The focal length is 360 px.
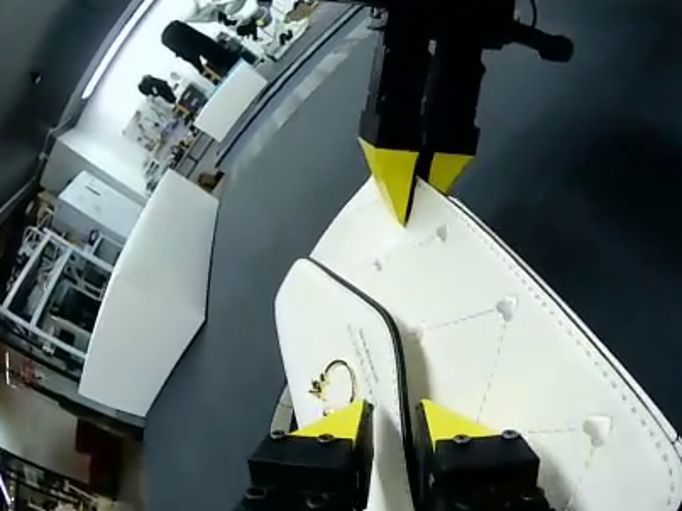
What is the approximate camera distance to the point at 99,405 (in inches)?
99.51

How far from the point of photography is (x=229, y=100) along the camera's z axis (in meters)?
1.385

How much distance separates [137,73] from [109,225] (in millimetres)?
2333

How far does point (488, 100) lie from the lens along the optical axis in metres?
0.260

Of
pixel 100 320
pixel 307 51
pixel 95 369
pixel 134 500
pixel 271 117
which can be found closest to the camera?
pixel 100 320

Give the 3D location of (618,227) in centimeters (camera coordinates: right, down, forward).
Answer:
(13.5, -1.6, 13.7)

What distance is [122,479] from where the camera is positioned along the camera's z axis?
9.405 ft

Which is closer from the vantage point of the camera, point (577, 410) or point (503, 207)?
point (577, 410)

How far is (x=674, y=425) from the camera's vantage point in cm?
8.0

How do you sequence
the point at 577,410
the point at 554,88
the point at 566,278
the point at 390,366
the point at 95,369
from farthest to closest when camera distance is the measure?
the point at 95,369 > the point at 554,88 > the point at 566,278 > the point at 390,366 > the point at 577,410

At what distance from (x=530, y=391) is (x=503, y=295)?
0.115 feet

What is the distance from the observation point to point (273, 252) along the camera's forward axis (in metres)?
0.413

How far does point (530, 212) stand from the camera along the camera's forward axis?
0.184 meters

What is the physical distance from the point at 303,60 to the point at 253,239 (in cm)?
86.1

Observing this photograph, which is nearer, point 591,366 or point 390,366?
point 591,366

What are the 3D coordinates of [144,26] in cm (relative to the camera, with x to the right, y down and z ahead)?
(-306.2, -341.7, 394.5)

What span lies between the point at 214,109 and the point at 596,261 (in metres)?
1.562

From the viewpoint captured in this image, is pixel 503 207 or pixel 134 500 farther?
pixel 134 500

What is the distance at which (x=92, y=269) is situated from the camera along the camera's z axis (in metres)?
3.463

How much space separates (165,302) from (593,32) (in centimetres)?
57.7

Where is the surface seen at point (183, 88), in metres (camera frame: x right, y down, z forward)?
(-2.411, -2.477, 4.576)

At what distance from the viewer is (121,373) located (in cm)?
49.7

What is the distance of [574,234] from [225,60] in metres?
4.971
